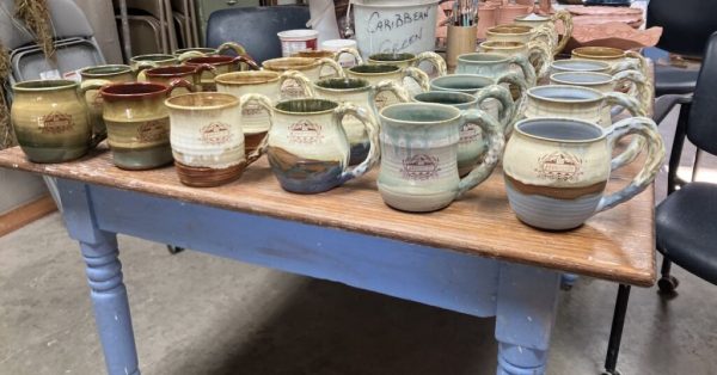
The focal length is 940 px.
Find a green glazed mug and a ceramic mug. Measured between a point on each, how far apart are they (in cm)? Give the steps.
Green glazed mug: at (430, 154), depth ≈ 93.1 cm
Ceramic mug: at (571, 168), depth ≈ 88.1 cm
Offset in the image plane ≈ 12.9 cm
Depth offset = 93.1 − 88.1 = 5.0 cm
Total distance = √(offset in the image plane² + depth offset²) = √(12.9² + 5.0²) = 13.8 cm
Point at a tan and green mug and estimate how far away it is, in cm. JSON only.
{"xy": [209, 137], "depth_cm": 99.4}
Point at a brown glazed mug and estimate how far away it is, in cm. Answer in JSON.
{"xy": [53, 120], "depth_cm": 107.6}
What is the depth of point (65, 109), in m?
1.084
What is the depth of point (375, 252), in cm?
97.6
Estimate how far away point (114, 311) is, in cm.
120.9
